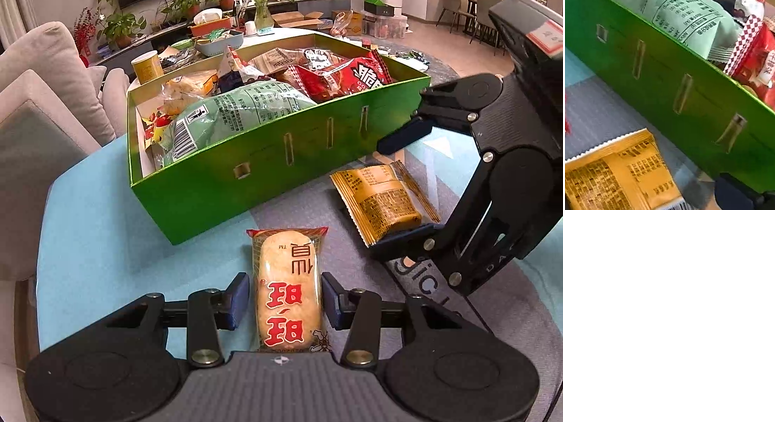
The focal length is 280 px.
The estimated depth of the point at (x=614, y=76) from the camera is 19.9 centimeters.
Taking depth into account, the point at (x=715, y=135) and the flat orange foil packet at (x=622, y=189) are 5.9 centimeters apart.
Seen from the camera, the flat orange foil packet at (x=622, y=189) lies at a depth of 13.8 centimeters.
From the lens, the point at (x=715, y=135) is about 15.7 centimeters away.
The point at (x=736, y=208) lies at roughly 10.5 centimeters from the camera.
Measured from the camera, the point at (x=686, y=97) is 15.9 centimeters away.
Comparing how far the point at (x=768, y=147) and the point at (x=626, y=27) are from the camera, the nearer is the point at (x=768, y=147).
